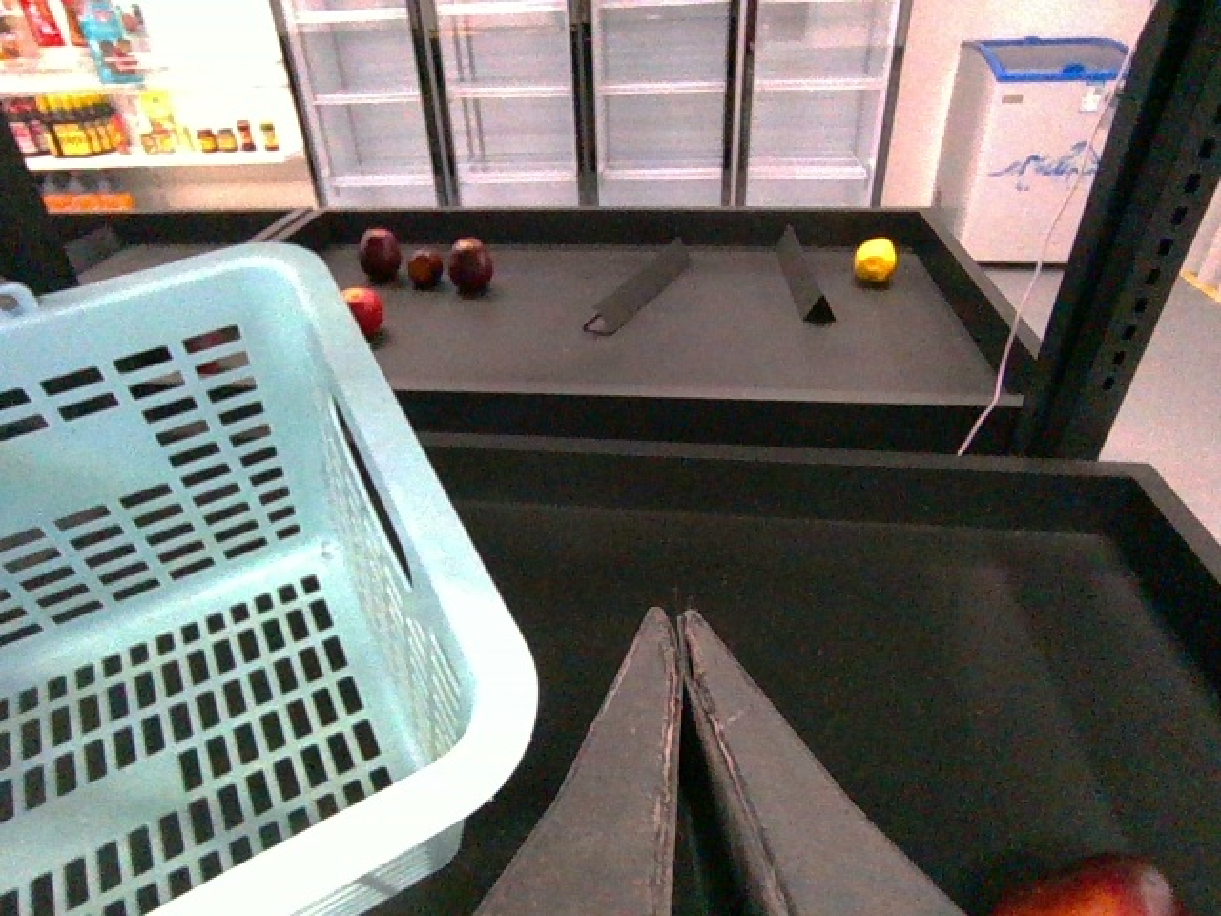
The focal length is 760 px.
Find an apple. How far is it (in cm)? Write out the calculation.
Pixel: (378, 247)
Endpoints: (380, 228), (380, 281)
Span in pixels = 281 - 228 = 53 px
Actual span ≈ 9.0 cm
Distance = focal length · actual span / span in pixels = 760 · 9.0 / 53 = 129.1 cm
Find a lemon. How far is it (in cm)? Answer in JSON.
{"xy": [874, 262], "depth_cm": 121.7}
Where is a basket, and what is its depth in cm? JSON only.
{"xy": [269, 686], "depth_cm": 40.5}
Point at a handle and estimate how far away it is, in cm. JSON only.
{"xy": [10, 291], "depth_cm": 31.5}
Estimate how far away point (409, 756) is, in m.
0.372
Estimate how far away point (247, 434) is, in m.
0.400
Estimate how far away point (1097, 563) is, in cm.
69.5
